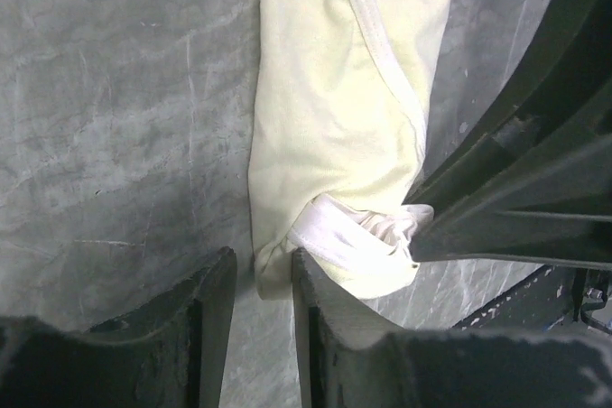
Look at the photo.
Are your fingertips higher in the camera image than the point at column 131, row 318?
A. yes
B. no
A.
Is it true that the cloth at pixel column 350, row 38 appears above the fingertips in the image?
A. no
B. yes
B.
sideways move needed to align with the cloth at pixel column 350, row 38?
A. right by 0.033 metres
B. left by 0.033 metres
A.
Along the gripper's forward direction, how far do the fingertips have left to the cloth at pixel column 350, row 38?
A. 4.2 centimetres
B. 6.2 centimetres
B.
